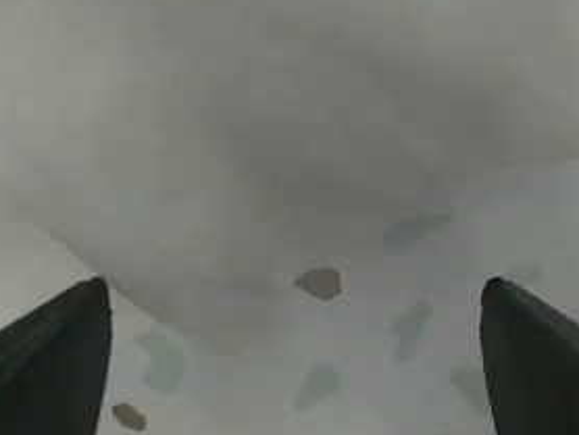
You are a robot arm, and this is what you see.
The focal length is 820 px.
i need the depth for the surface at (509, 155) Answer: about 0.16 m
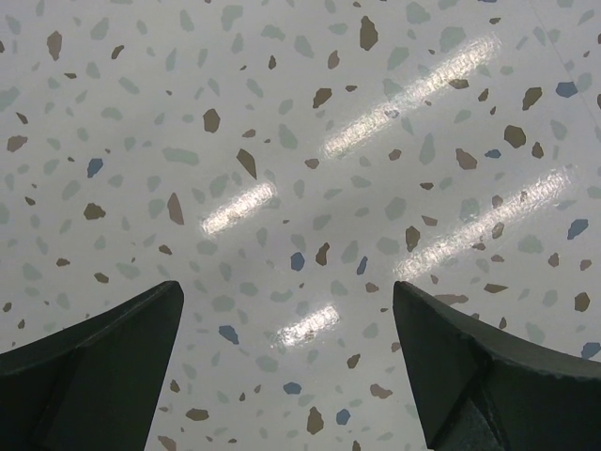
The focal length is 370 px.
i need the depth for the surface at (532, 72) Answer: about 0.27 m
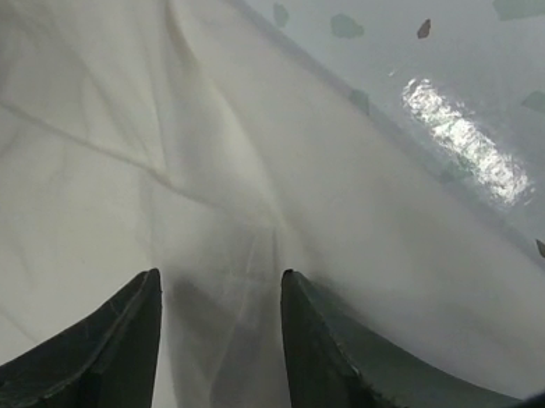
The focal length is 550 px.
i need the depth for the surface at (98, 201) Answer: about 0.20 m
